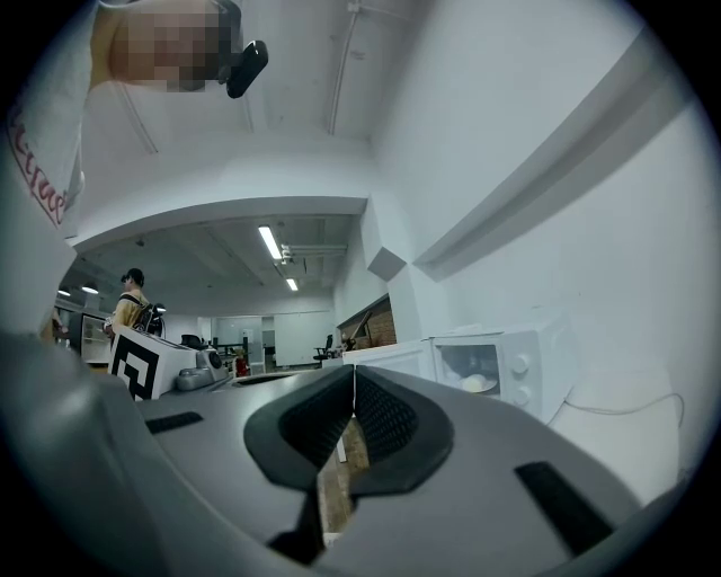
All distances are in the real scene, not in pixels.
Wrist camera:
[INFO] Euclidean the point at [395, 223]–the point at [495, 239]: 0.70 m
[INFO] range to the point at [239, 264]: 4.37 m
[INFO] distance the point at [284, 218] to the point at [301, 225]: 0.51 m
[INFO] the point at [284, 218] vs the point at [245, 260] closest: the point at [284, 218]
[INFO] viewer distance to the point at [301, 225]: 3.22 m
[INFO] camera-to-point at [495, 239] distance: 0.65 m
